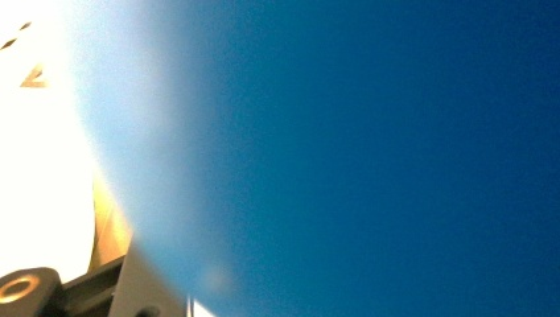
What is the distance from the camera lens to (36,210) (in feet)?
1.105

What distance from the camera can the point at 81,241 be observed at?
1.112 ft

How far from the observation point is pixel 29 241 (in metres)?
0.313

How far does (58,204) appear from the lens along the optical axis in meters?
0.353
